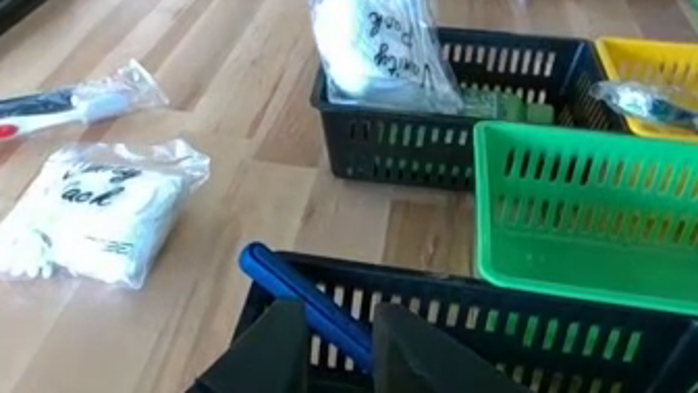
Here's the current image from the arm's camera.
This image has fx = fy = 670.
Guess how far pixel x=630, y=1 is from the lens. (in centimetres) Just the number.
62.2
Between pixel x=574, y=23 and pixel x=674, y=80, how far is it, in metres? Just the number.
0.180
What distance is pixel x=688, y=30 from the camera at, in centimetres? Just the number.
57.4
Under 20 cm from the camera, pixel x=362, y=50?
no
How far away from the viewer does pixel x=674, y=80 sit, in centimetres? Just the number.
41.2
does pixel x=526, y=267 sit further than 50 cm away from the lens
no
